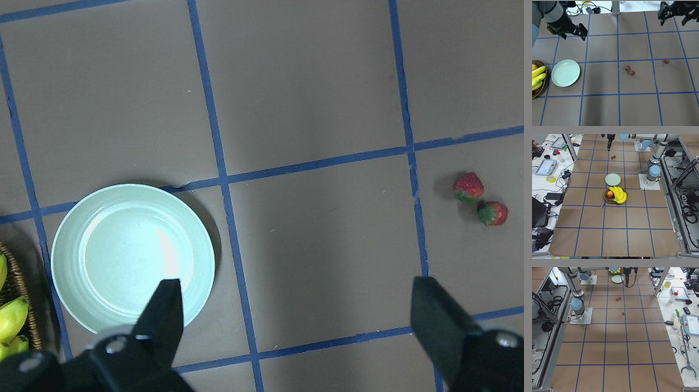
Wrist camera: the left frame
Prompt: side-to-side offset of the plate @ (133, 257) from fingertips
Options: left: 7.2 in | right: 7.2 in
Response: left: 7.2 in

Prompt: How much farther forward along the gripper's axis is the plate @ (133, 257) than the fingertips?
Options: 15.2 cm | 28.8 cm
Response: 28.8 cm

